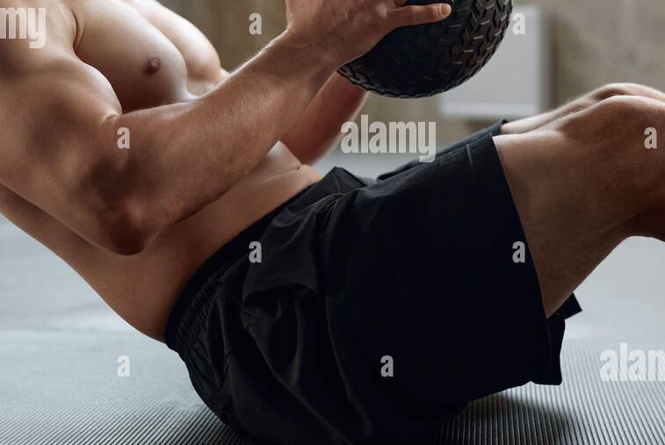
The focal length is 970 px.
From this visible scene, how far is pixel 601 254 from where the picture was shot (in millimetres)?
1228

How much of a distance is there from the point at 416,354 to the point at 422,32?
1.42ft

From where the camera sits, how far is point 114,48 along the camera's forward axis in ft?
4.75

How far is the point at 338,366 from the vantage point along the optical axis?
1227 millimetres

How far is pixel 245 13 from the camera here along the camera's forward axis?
7069mm

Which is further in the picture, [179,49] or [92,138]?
[179,49]

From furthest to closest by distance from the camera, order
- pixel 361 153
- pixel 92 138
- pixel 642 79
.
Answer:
1. pixel 361 153
2. pixel 642 79
3. pixel 92 138

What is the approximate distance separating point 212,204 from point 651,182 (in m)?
0.62

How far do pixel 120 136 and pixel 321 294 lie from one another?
1.03 feet

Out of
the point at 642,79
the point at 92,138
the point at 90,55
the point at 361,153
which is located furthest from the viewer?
the point at 361,153

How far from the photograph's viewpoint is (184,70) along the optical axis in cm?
156

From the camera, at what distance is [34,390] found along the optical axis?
182 centimetres

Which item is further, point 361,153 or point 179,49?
point 361,153

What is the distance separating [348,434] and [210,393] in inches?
10.6

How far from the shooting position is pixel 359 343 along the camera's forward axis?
47.5 inches

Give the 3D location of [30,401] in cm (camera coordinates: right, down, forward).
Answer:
(-53, 31, 174)

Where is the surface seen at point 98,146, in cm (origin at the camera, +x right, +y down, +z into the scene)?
(-27, -9, 116)

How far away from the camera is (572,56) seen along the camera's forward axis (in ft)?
19.0

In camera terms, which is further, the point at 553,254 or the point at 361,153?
the point at 361,153

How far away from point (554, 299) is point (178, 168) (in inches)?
19.6

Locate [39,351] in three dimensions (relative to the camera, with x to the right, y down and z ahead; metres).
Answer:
(-0.61, 0.27, 2.09)

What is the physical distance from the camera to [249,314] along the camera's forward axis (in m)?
1.31

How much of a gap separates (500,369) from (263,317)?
1.04 ft
